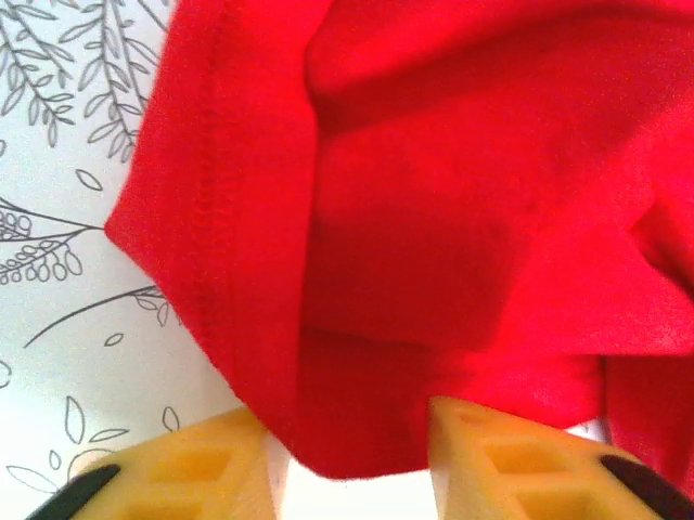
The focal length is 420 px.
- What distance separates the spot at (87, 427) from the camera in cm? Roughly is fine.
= 9
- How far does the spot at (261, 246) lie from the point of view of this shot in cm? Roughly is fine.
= 8
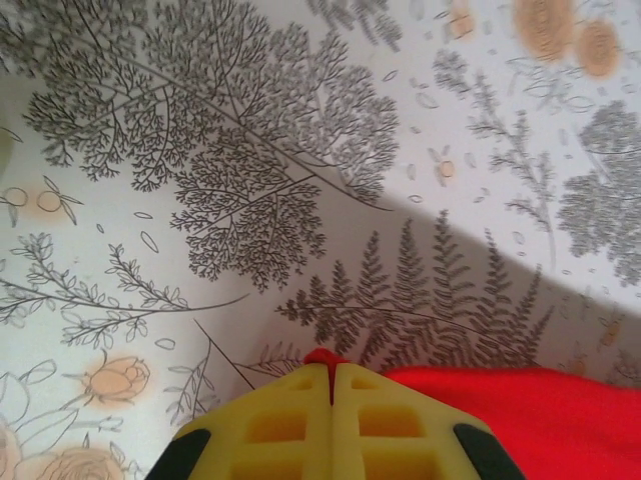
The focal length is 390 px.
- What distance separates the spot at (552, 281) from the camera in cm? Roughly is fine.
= 22
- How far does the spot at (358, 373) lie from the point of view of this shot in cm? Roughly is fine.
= 8
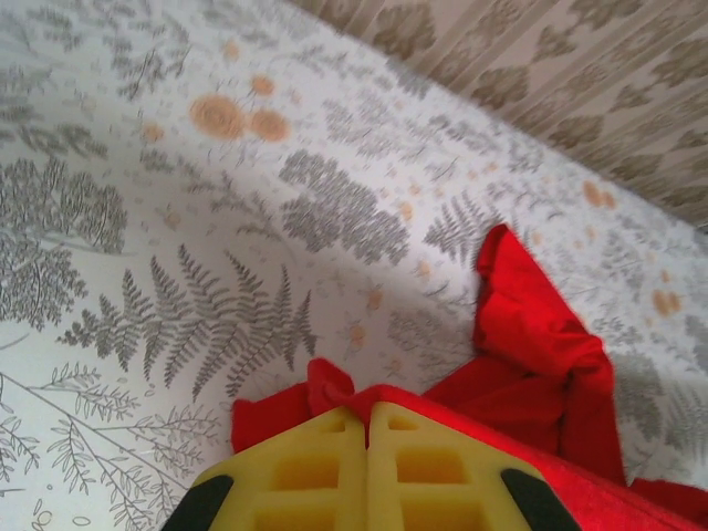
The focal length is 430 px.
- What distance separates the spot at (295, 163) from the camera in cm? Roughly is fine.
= 36
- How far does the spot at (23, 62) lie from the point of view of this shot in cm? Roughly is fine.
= 27
